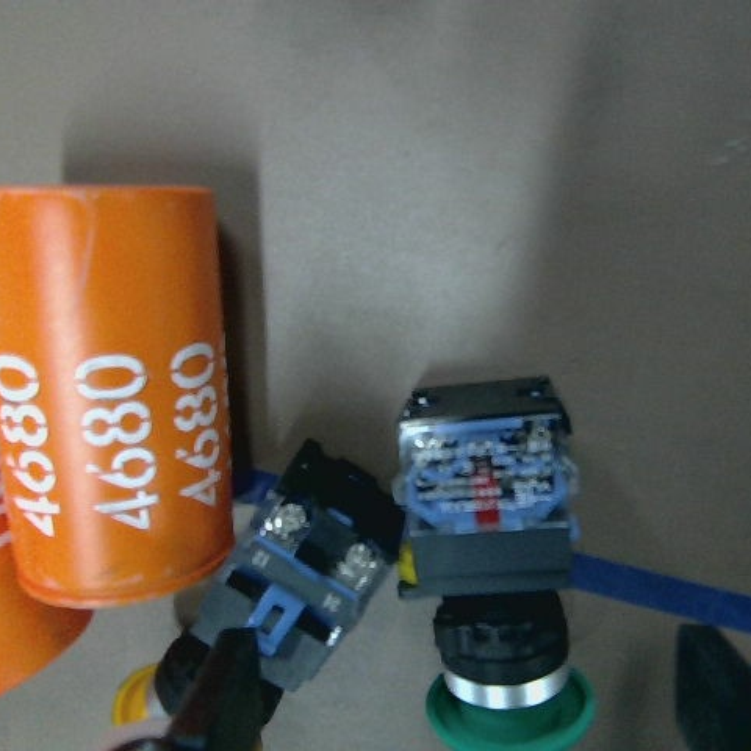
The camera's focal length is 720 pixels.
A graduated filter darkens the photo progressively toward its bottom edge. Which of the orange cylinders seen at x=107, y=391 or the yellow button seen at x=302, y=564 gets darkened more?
the yellow button
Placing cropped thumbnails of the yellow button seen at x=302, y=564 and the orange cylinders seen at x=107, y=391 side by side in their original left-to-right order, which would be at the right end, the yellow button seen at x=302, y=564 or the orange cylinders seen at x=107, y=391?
the yellow button
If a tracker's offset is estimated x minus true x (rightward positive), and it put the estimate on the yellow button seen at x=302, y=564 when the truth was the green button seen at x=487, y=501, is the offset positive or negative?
negative
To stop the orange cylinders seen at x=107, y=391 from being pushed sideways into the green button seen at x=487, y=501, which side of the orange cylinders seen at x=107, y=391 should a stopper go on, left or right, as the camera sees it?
right
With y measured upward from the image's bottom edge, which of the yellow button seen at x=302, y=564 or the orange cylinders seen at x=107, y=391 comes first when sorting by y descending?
the orange cylinders
